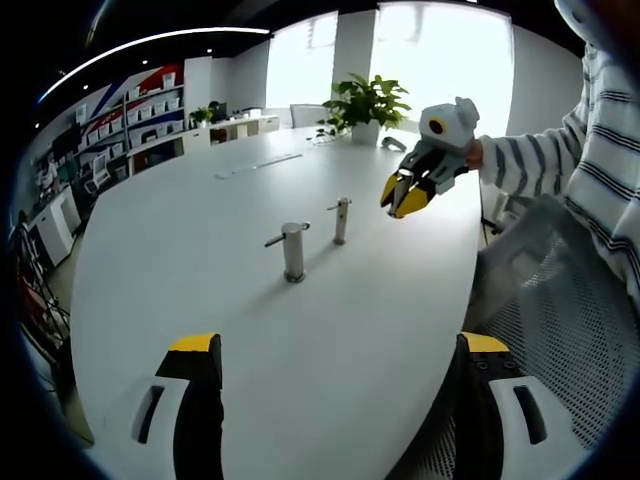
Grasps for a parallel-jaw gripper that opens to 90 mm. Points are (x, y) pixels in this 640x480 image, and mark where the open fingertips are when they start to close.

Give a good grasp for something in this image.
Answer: [[329, 221], [353, 221]]

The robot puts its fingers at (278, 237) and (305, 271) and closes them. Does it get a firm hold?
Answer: Yes

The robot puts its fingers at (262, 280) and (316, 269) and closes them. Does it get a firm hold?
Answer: No

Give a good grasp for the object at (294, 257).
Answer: [[260, 266], [317, 245]]

